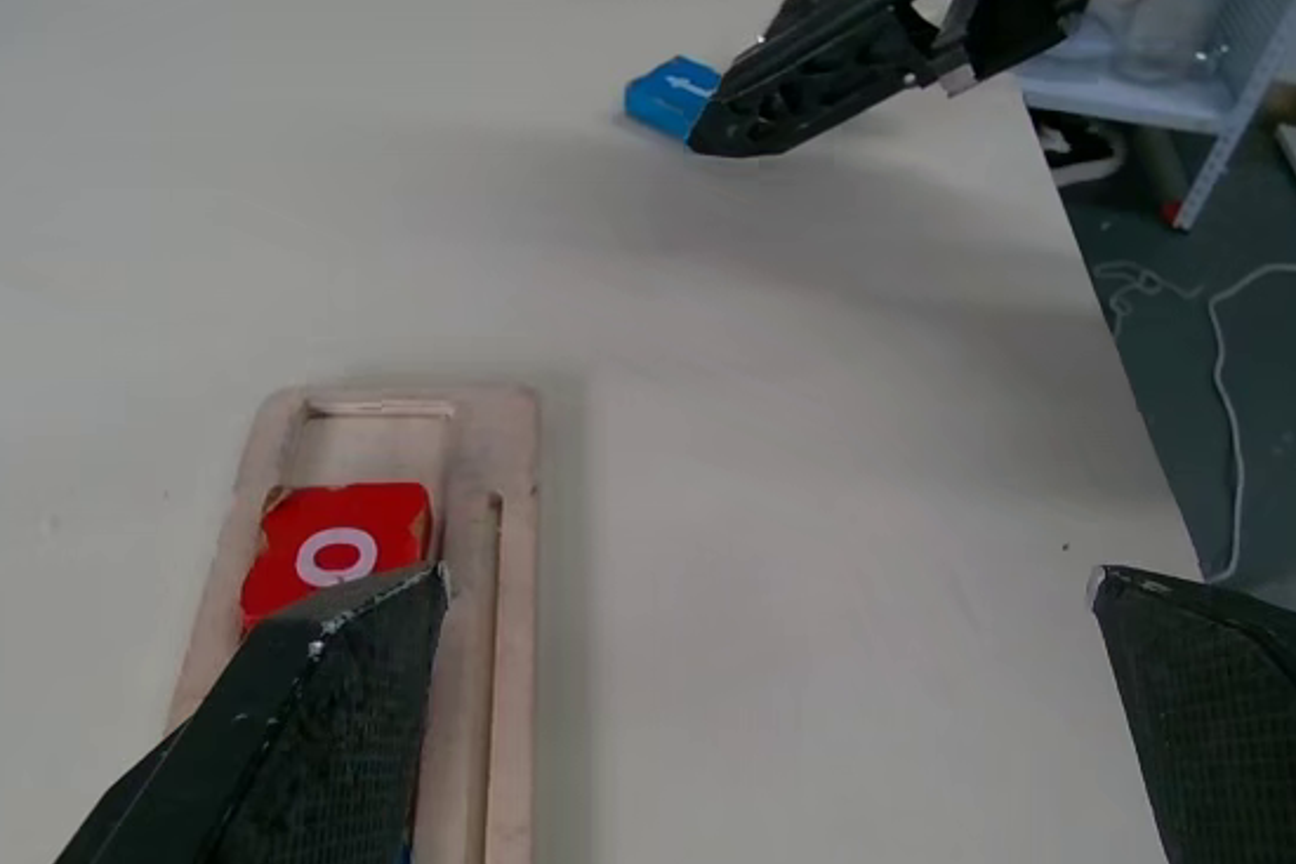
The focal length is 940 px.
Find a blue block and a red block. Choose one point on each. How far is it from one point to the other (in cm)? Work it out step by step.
Blue block: pixel (665, 100), depth: about 27.9 cm
Red block: pixel (335, 535), depth: about 17.3 cm
Difference across the image: about 14.4 cm
Depth difference = 27.9 - 17.3 = 10.6 cm
Distance = sqrt(difference across the image^2 + depth difference^2) = sqrt(14.4^2 + 10.6^2) = 17.9 cm
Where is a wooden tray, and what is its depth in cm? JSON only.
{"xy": [460, 441], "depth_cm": 19.3}
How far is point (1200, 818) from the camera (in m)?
0.08
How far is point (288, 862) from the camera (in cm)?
6.4
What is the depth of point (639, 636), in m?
0.17
